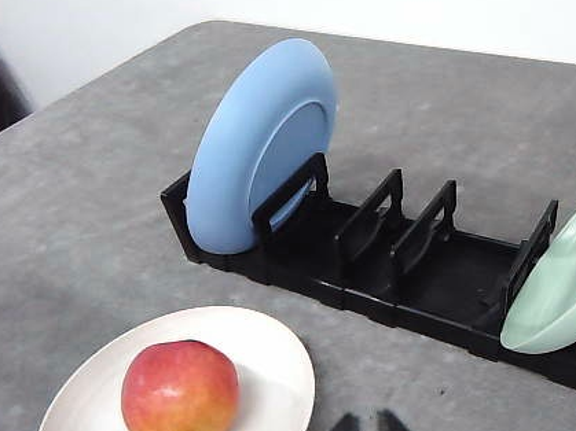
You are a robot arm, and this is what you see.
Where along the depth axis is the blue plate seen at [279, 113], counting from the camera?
Depth: 0.477 m.
